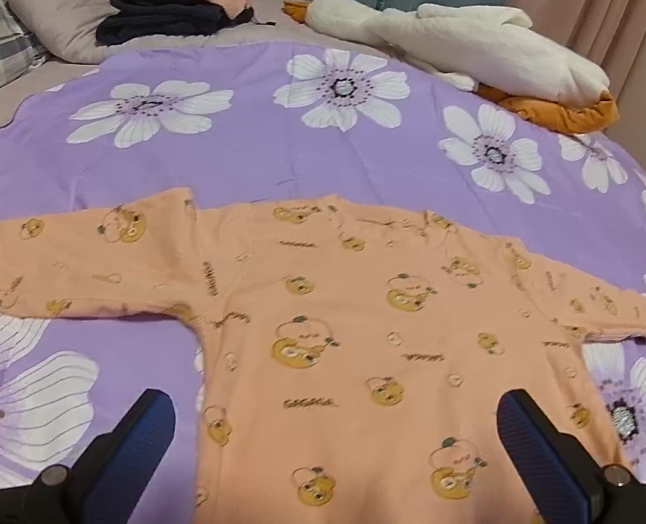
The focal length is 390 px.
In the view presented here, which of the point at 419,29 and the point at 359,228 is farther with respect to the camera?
the point at 419,29

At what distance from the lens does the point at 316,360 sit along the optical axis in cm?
25.5

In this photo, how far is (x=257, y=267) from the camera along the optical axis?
308 millimetres

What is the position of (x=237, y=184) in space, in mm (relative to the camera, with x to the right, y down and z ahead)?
(-90, -82, 398)

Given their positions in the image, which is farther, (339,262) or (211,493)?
(339,262)

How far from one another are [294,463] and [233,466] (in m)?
0.04

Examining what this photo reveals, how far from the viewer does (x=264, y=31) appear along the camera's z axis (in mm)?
663

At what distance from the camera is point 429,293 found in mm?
331

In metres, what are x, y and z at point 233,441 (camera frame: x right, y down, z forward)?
(-0.053, 0.102, 0.201)

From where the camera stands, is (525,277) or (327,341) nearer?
(327,341)

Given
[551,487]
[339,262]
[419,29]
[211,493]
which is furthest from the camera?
[419,29]

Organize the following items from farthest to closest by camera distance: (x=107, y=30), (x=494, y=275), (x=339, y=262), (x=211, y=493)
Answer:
(x=107, y=30) > (x=494, y=275) > (x=339, y=262) > (x=211, y=493)

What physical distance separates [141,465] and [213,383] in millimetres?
142

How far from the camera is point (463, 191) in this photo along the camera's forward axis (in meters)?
0.50

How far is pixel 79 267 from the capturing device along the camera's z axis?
0.27 m

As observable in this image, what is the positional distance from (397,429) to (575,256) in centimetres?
40.3

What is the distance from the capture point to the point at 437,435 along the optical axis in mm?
228

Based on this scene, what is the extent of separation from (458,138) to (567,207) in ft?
0.74

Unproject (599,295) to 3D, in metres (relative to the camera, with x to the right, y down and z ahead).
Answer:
(0.351, 0.039, 0.400)

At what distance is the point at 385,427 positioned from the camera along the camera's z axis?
0.23 m

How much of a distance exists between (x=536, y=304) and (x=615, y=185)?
565mm

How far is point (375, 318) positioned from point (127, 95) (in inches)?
20.30

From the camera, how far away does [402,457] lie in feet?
0.69
